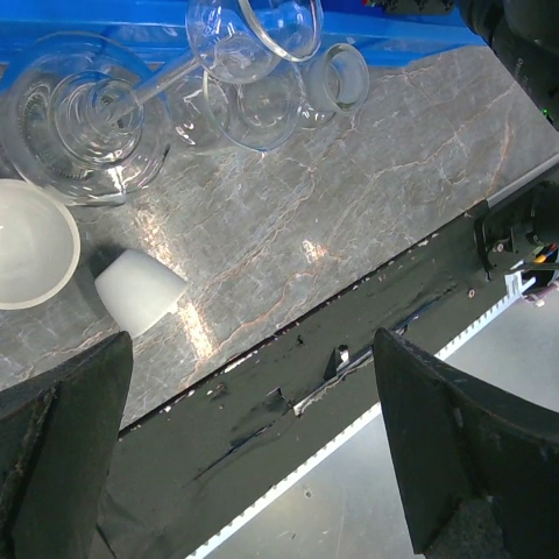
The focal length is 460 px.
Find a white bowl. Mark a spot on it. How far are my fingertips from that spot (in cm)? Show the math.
Where the fingertips would meet: pixel (251, 338), depth ~ 14.9 cm
White bowl: pixel (2, 239), depth ~ 22.4 cm
Forward = object depth - fingertip depth = 22.4 - 14.9 = 7.5 cm
Right of the fingertips ~ -12.4 cm
Down from the fingertips ~ -3.9 cm
Straight-line distance = sqrt(forward**2 + right**2 + down**2) = sqrt(7.5**2 + (-12.4)**2 + (-3.9)**2) = 15.0 cm
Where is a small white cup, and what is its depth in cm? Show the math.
Location: (140, 290)
Opposite edges: (113, 263), (163, 316)
Span in pixels = sqrt((163 - 113)**2 + (316 - 263)**2) = 73 px
Real span ~ 3.8 cm
Distance = focal length * real span / span in pixels = 460 * 3.8 / 73 = 23.9 cm
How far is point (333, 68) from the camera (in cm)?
24.0
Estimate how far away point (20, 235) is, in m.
0.23
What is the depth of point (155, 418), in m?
0.30
